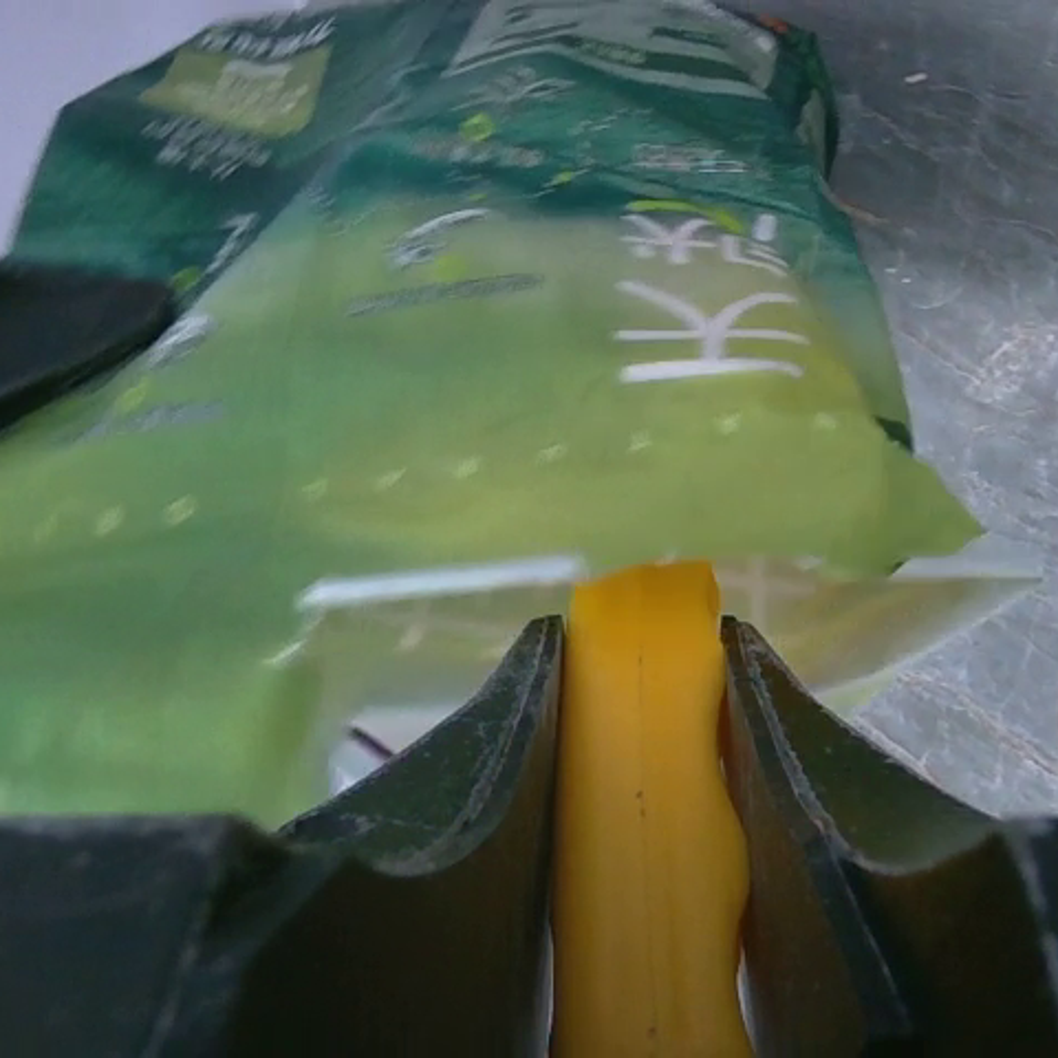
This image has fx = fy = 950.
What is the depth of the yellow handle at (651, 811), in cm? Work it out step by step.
Real size ≈ 1.9 cm
Opposite edges: (556, 811), (732, 811)
Size in pixels = 732 - 556 = 176 px
Distance = focal length × real size / size in pixels = 950 × 1.9 / 176 = 10.3 cm
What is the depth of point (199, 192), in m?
0.217
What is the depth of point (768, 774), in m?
0.090
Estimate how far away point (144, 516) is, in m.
0.145
